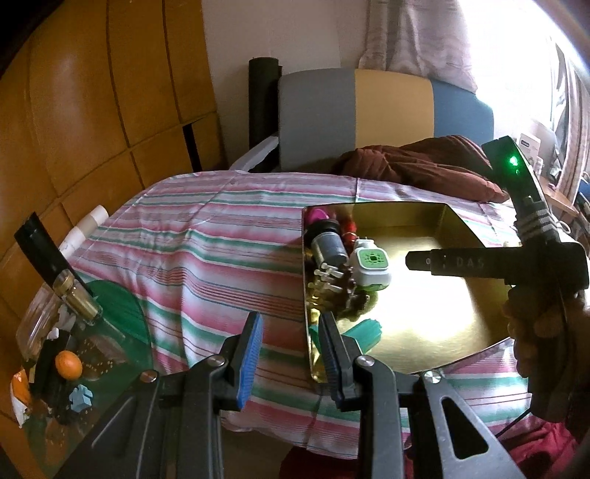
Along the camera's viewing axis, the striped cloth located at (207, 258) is 37.7 centimeters out.
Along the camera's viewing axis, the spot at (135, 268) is 37.0 centimeters out.
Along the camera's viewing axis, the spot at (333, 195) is 48.6 centimeters out.
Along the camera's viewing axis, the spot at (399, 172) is 51.6 centimeters out.
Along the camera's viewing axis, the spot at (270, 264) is 35.0 centimeters out.
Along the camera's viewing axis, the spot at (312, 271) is 28.1 centimeters out.
